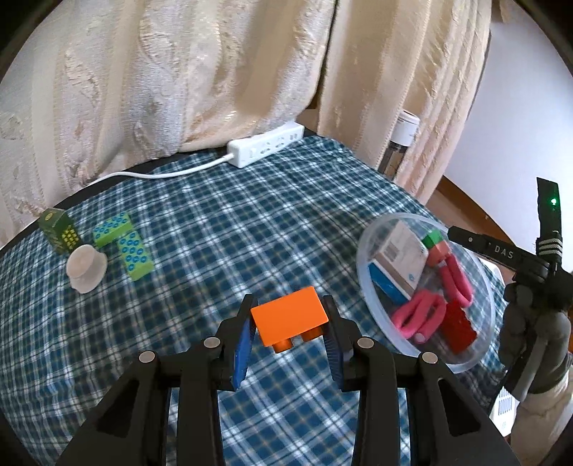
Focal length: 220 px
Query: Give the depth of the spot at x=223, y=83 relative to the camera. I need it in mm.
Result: approximately 330 millimetres
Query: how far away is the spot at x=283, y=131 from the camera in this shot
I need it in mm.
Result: approximately 394 millimetres
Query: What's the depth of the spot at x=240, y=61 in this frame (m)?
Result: approximately 0.306 metres
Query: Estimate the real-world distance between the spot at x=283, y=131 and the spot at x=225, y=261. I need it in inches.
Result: approximately 11.6 inches
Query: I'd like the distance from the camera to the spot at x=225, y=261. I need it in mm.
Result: approximately 234 millimetres
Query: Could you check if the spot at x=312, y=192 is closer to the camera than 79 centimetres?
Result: yes
